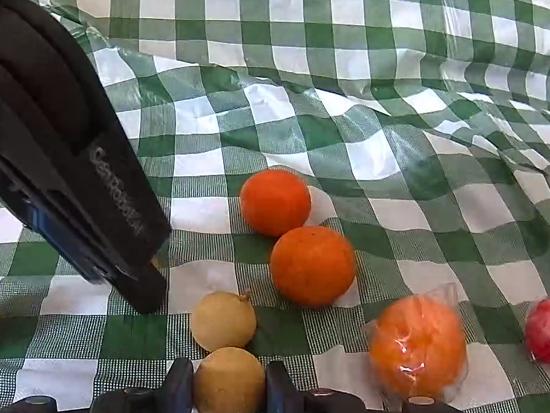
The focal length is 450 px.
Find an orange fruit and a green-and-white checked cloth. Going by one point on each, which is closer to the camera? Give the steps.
Orange fruit: pixel (313, 262), depth ~ 18.5 cm
Green-and-white checked cloth: pixel (481, 52), depth ~ 38.1 cm
Comparison: 18.5 < 38.1
Closer: orange fruit
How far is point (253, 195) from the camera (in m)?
0.23
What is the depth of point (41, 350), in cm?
17.4
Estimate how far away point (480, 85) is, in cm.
39.9
